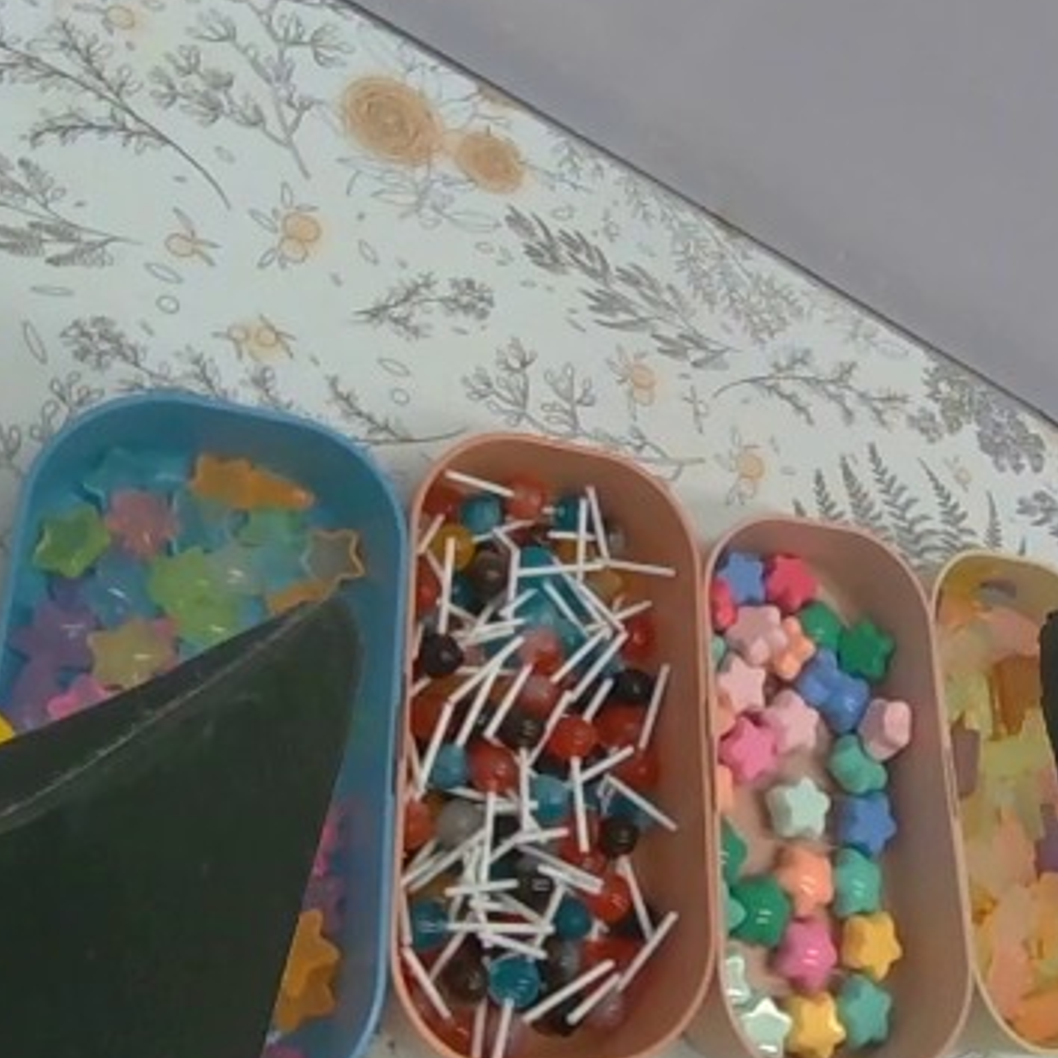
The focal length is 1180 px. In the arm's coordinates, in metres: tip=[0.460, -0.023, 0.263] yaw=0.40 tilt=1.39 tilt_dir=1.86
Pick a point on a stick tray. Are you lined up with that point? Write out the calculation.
Stick tray: pixel (521, 766)
Where the gripper would land, going straight down: (230, 884)
Gap right in the picture ≈ 0.072 m
Gap up in the picture ≈ 0.037 m
Picture right, in the arm's axes = (cos(yaw), sin(yaw)) = (cos(0.40), sin(0.40)) = (0.921, 0.389)
Picture up, in the arm's axes = (-sin(yaw), cos(yaw)) = (-0.389, 0.921)
Move = gap right * picture right + gap up * picture up = 0.072 * (0.921, 0.389) + 0.037 * (-0.389, 0.921) = (0.052, 0.062) m
Goal = tip + move = (0.460, -0.023) + (0.052, 0.062) = (0.512, 0.039) m
Length of the move = sqrt(0.052^2 + 0.062^2) = 0.081 m
Lined up (within 0.02 m)? 0.081 >= 0.02, so no
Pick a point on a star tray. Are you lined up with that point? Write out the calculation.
Star tray: pixel (820, 796)
Where the gripper would land, going straight down: (230, 884)
Gap right in the picture ≈ 0.191 m
Gap up in the picture ≈ 0.045 m
Picture right, in the arm's axes = (cos(yaw), sin(yaw)) = (cos(0.40), sin(0.40)) = (0.921, 0.389)
Picture up, in the arm's axes = (-sin(yaw), cos(yaw)) = (-0.389, 0.921)
Move = gap right * picture right + gap up * picture up = 0.191 * (0.921, 0.389) + 0.045 * (-0.389, 0.921) = (0.158, 0.116) m
Goal = tip + move = (0.460, -0.023) + (0.158, 0.116) = (0.618, 0.093) m
Length of the move = sqrt(0.158^2 + 0.116^2) = 0.196 m
Lined up (within 0.02 m)? 0.196 >= 0.02, so no
